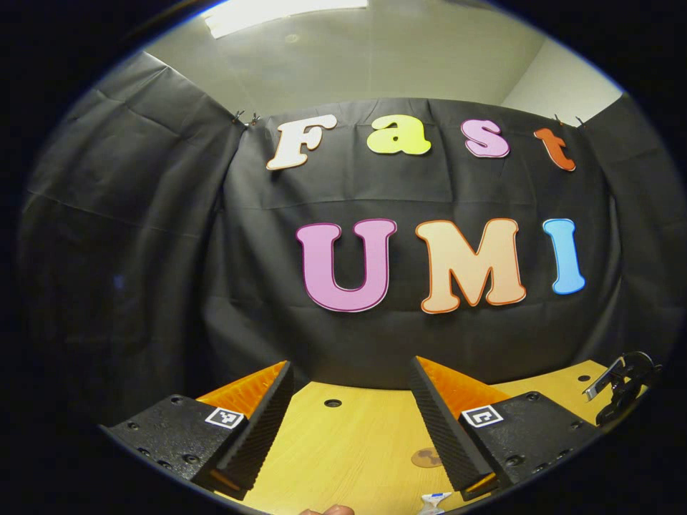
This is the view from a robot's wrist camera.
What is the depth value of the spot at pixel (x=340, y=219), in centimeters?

72.3 cm

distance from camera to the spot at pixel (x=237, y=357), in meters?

0.682 m

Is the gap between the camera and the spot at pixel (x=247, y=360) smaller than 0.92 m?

yep

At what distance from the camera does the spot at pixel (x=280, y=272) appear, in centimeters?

72.9 cm

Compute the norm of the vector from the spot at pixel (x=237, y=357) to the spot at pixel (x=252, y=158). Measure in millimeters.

924 mm

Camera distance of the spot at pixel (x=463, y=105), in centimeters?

74.6 cm

